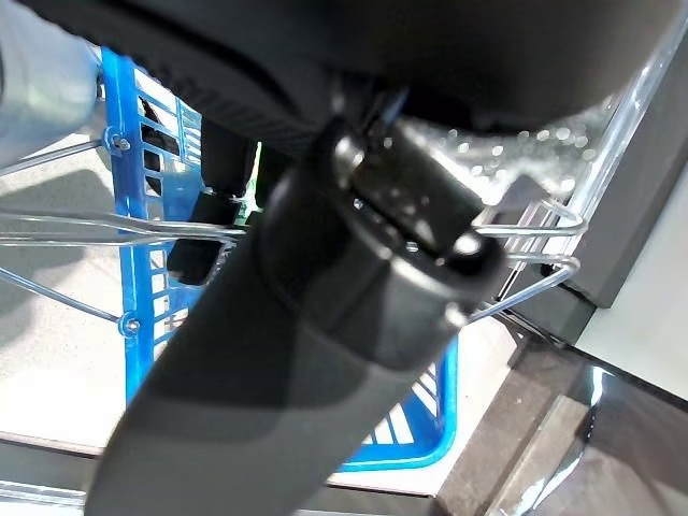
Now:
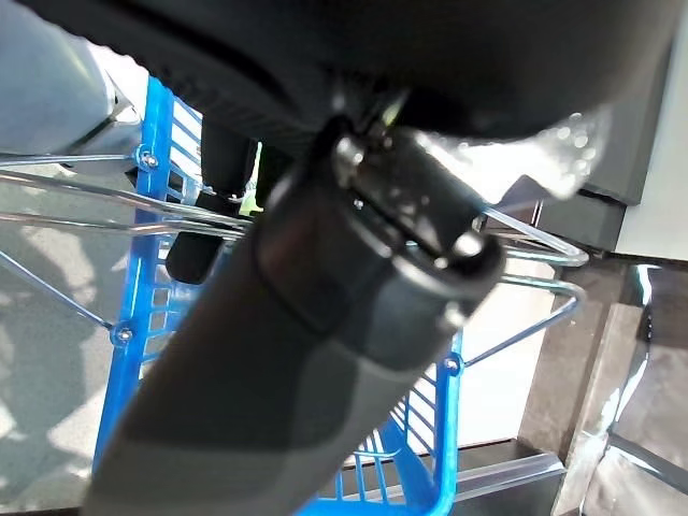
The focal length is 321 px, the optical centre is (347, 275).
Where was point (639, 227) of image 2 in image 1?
[603, 330]
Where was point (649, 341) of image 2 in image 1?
[587, 441]
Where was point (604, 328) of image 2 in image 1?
[546, 415]
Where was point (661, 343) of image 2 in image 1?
[598, 446]
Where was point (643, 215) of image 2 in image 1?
[610, 320]
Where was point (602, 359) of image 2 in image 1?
[535, 445]
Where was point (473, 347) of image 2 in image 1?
hidden
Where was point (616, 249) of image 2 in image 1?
[576, 344]
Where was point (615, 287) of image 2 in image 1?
[566, 379]
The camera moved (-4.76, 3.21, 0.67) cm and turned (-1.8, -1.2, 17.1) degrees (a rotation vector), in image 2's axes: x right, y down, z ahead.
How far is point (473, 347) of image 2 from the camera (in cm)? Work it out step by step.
Same point in image 1: hidden, so can't triangulate
Depth by eye ≈ 79.9 cm
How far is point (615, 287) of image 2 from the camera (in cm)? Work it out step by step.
Same point in image 1: (566, 379)
Lens distortion: small
Corrected for the turn = (566, 379) rotated by (1.8, 1.2, -17.1) degrees = (594, 299)
Disparity in x = 594 - 615 = -21 px
Pixels from centre = 594 - 347 = 247 px
Depth = (focal length × move right - pixels from centre × move ahead) / disparity = (321 × (-4.76) - 247 × 0.67) / (-21) = (-1527.96 - 165.49) / (-21) = -1693.45 / (-21) = 80.6 cm
